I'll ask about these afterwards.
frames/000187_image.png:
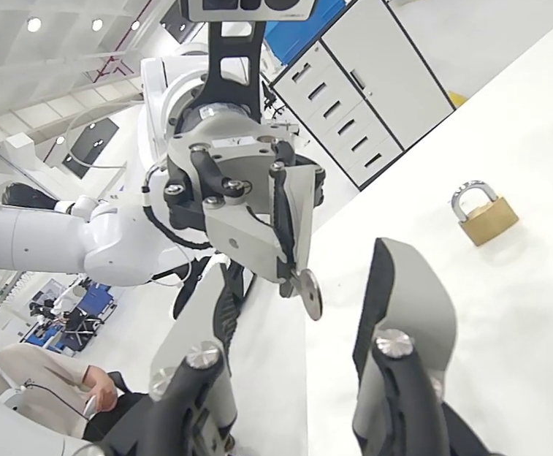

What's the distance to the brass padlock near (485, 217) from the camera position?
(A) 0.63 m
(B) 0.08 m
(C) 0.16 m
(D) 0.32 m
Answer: D
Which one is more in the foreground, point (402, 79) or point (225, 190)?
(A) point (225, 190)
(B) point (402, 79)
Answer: A
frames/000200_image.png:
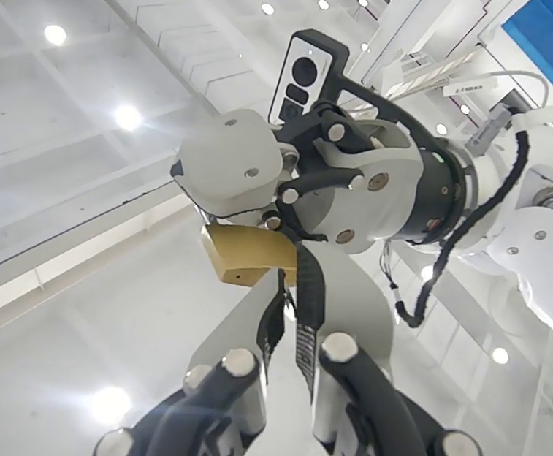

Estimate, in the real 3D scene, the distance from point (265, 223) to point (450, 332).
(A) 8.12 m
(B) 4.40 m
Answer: B
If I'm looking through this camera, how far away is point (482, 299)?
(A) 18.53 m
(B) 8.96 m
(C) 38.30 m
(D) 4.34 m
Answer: D
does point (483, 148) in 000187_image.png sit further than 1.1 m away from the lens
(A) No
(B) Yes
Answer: A
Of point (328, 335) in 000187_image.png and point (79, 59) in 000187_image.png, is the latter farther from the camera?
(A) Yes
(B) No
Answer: A
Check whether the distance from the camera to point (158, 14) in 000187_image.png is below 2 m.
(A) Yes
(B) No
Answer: B
